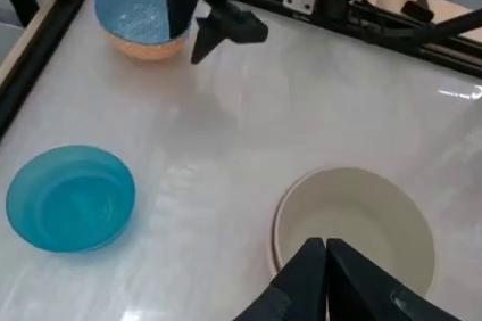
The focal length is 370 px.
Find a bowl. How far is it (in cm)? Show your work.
Pixel: (72, 192)
Edges: (70, 146), (70, 252)
Apparent span = 252 - 146 = 106 px
Actual span ≈ 11.5 cm
Depth = focal length · actual span / apparent span = 370 · 11.5 / 106 = 40.1 cm
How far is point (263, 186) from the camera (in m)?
0.487
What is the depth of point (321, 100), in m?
0.574
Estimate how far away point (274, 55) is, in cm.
59.1
